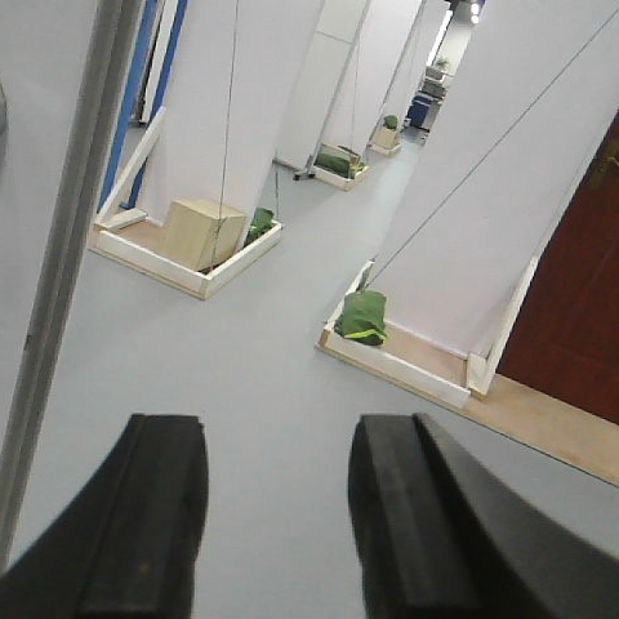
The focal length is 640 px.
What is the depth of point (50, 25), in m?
0.245
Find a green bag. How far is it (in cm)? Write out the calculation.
Pixel: (361, 323)
Edges: (338, 317), (383, 317)
Apparent size = 383 - 338 = 45 px
Actual size ≈ 18.3 cm
Distance from the camera = focal length × actual size / apparent size = 640 × 18.3 / 45 = 260.3 cm
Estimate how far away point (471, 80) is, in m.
2.516
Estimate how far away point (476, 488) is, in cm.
9.1
